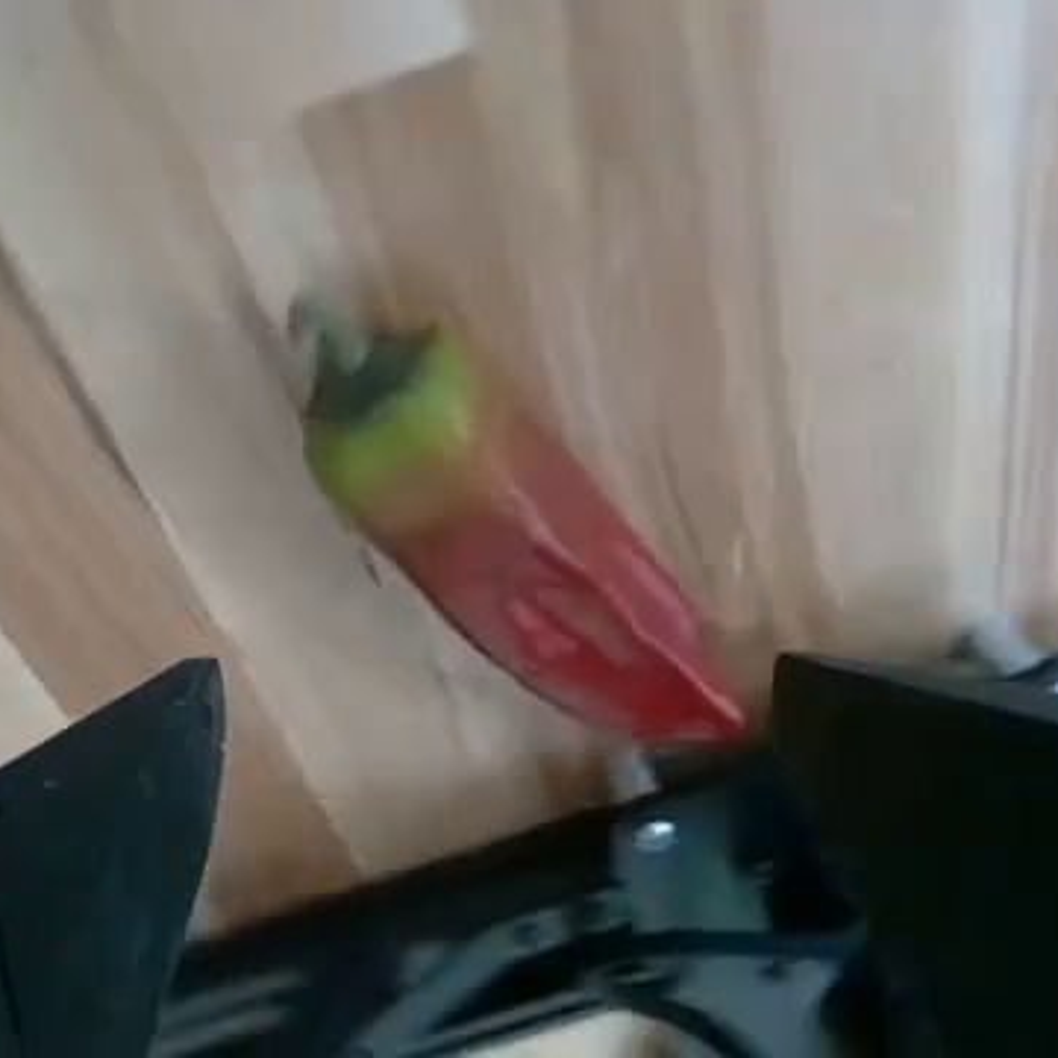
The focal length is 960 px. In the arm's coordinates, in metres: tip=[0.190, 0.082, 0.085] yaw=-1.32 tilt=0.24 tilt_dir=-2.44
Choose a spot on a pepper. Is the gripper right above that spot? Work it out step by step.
Pepper: pixel (471, 498)
Going straight down, the gripper lands at: (439, 435)
Offset right in the image ~ 0.006 m
Offset up in the image ~ -0.013 m
Image right, in the arm's axes = (cos(yaw), sin(yaw)) = (cos(-1.32), sin(-1.32)) = (0.248, -0.969)
Image up, in the arm's axes = (-sin(yaw), cos(yaw)) = (0.969, 0.248)
Move = offset right * image right + offset up * image up = 0.006 * (0.248, -0.969) + (-0.013) * (0.969, 0.248) = (-0.011, -0.009) m
New position = tip + move = (0.190, 0.082) + (-0.011, -0.009) = (0.179, 0.073) m
Distance to move = sqrt((-0.011)**2 + (-0.009)**2) = 0.014 m
Lined up (within 0.02 m)? 0.014 < 0.02, so yes
